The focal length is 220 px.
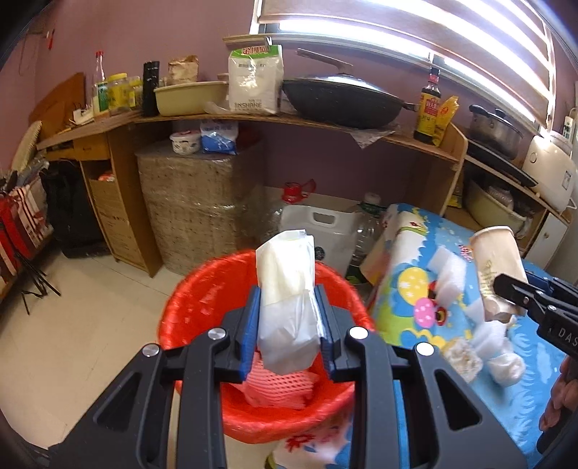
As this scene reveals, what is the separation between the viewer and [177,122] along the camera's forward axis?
2.637 feet

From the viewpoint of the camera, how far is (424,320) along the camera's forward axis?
9.94 inches

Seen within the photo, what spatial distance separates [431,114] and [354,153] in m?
0.340

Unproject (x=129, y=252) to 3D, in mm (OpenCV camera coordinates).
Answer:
(-719, 70, 827)

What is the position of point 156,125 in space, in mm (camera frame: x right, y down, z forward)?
(-518, -443, 685)

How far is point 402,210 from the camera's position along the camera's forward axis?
1.742 ft

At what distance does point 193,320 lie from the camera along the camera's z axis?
0.907ft

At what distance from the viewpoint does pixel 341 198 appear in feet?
2.911

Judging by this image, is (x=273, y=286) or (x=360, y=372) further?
(x=273, y=286)

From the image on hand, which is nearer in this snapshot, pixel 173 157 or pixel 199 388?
pixel 199 388

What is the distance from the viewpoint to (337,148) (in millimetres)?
768

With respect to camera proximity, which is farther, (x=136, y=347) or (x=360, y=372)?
(x=136, y=347)

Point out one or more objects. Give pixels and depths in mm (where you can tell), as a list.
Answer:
- cups (495, 267)
- white plastic wrapper (285, 289): 115 mm
- red bin (202, 289): 300 mm
- white jug (318, 231): 691 mm
- wrapped wicker box (195, 202): 657 mm

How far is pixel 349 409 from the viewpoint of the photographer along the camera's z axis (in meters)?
0.183

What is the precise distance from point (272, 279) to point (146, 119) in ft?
2.370

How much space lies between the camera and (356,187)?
84.5cm

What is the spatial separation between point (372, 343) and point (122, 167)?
84.7cm

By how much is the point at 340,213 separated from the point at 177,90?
0.603 metres
